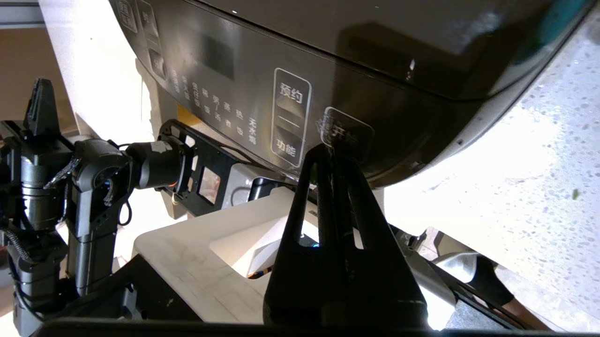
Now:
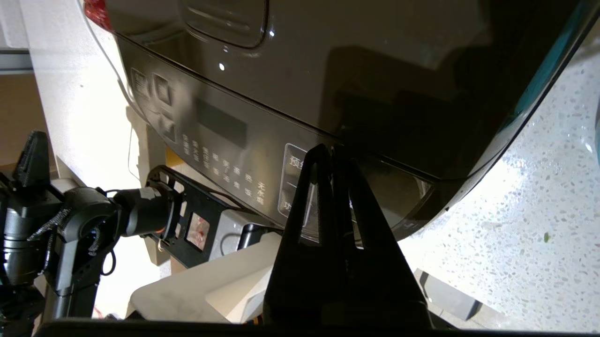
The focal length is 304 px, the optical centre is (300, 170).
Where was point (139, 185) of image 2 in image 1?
[153, 139]
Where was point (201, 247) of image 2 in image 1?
[213, 201]
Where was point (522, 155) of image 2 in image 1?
[557, 101]
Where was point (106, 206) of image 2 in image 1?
[117, 157]
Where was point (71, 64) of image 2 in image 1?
[80, 15]
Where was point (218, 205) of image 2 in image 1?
[228, 159]
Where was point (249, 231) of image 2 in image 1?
[259, 185]
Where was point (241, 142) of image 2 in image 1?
[229, 72]
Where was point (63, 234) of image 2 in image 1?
[77, 184]
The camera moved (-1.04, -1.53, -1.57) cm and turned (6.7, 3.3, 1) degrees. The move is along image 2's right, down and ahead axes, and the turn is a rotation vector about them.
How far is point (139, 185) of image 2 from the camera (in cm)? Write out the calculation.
In image 1: (153, 139)
Lens distortion: small
With the camera's turn undone = (153, 139) rotated by (-6.7, -3.3, -1) degrees = (131, 177)
Parallax in x = 131 − 139 = -8 px, too small to triangulate
Estimated depth ≈ 71.9 cm
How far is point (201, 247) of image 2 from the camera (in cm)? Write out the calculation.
In image 1: (213, 201)
Lens distortion: small
With the camera's turn undone = (213, 201) rotated by (-6.7, -3.3, -1) degrees = (193, 240)
Parallax in x = 193 − 201 = -8 px, too small to triangulate
Estimated depth ≈ 55.7 cm
